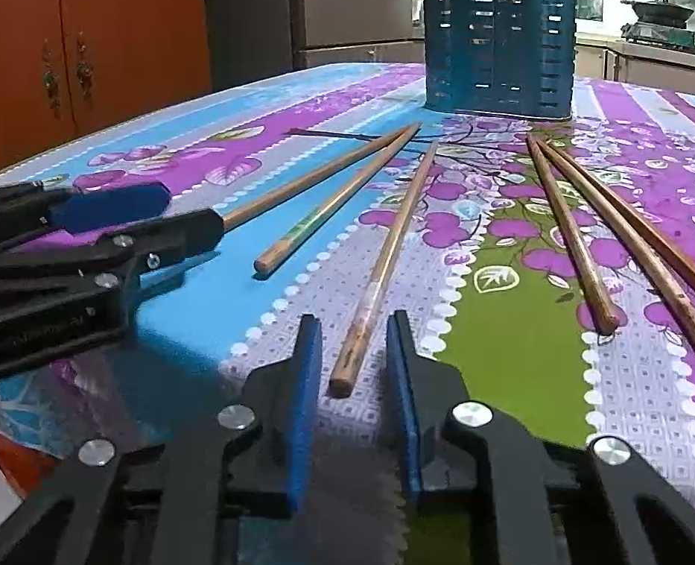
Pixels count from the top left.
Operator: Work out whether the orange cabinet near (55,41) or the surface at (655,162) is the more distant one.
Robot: The orange cabinet near (55,41)
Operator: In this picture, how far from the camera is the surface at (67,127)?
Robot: 76.2 cm
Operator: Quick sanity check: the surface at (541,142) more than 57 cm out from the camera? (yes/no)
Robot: No
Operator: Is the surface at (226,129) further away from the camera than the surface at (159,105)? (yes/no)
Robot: No
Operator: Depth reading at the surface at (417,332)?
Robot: 14.1 cm
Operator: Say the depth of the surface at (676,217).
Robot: 19.5 cm
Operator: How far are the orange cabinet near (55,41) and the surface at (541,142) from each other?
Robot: 88.4 cm
